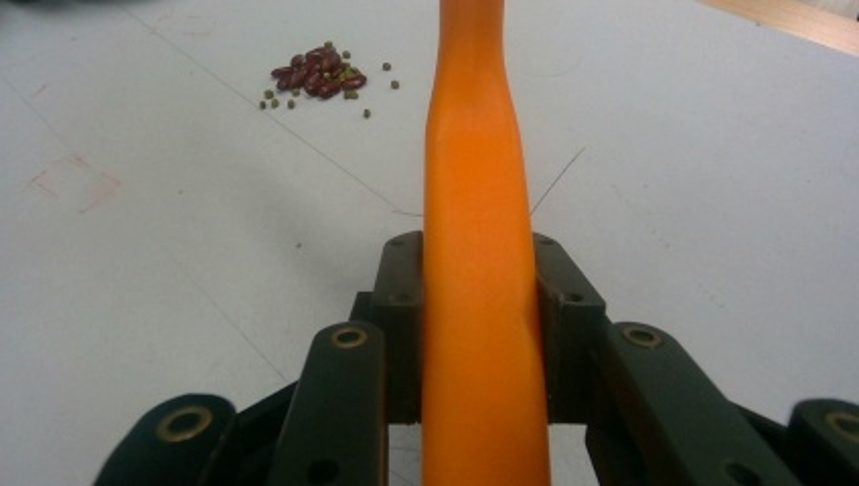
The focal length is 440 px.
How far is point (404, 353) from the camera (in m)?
0.077
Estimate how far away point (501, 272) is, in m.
0.085
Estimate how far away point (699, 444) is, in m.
0.049
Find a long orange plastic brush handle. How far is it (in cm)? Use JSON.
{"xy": [485, 389], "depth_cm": 7.5}
